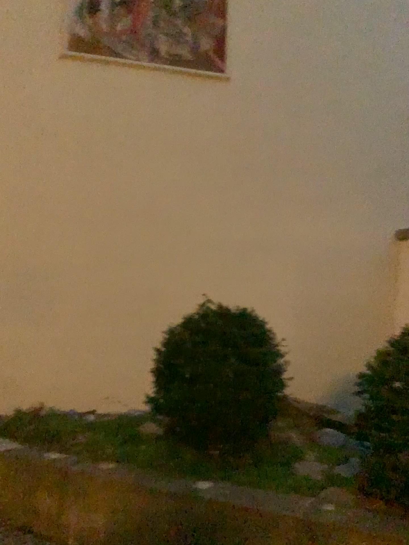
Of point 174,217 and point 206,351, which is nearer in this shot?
point 206,351

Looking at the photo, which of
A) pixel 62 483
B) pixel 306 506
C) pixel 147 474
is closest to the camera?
pixel 306 506

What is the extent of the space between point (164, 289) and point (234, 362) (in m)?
2.10

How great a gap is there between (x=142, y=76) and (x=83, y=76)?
62cm

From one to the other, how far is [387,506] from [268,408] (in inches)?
34.3

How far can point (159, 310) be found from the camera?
481 cm

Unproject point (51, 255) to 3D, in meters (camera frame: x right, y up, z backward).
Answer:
(-1.53, 0.11, -4.57)

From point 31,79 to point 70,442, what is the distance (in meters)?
3.52

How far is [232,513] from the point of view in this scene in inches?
95.7

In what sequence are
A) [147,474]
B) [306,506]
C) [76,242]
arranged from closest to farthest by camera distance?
1. [306,506]
2. [147,474]
3. [76,242]

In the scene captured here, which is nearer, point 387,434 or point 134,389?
point 387,434

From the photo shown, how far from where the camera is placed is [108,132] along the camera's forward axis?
478 cm

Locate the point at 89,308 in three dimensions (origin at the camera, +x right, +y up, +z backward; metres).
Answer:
(-1.16, -0.43, -4.64)

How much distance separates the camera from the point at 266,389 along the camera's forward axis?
2920mm

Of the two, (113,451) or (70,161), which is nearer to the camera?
(113,451)

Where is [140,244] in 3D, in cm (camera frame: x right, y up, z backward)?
(-66, 23, -480)

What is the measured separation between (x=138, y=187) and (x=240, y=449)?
291 cm

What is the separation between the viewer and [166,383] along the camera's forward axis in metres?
3.12

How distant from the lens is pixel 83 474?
2.99 metres

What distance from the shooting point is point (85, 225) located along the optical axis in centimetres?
468

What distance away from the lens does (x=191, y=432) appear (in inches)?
119

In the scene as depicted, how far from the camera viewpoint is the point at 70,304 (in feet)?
15.1

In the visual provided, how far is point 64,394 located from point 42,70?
129 inches
